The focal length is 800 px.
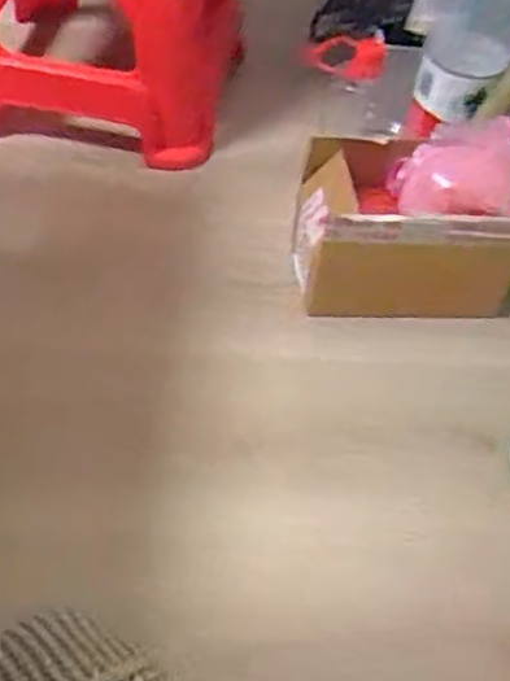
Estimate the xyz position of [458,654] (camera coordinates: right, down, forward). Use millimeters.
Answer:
(161, 247, 626)

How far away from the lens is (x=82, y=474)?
703 millimetres

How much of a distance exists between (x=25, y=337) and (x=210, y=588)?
34.1cm

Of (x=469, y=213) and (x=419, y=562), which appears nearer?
(x=419, y=562)

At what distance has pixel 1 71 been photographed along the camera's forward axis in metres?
0.902

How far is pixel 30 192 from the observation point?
36.80 inches

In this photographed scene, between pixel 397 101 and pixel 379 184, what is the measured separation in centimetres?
12.5

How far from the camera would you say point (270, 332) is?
799 millimetres

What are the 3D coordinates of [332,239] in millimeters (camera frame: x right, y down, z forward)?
(71, -92, 743)

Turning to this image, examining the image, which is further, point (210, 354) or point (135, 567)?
point (210, 354)

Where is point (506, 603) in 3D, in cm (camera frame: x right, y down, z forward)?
(20.1, 21.1, 63.9)

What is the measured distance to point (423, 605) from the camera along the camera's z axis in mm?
636

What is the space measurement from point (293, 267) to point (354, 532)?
11.80 inches

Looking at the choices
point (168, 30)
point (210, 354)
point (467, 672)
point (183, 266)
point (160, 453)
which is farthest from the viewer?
point (168, 30)

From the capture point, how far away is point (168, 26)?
1.070 metres

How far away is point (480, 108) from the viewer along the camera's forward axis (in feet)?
2.607

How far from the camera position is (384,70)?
2.927ft

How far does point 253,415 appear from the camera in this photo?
0.734m

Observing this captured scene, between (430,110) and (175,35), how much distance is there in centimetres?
39.5

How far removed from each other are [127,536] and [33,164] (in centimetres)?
49.6

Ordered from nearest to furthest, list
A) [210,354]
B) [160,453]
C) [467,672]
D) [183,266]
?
[467,672] < [160,453] < [210,354] < [183,266]

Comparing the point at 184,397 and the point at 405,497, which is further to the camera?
the point at 184,397

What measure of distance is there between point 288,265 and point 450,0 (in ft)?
0.995
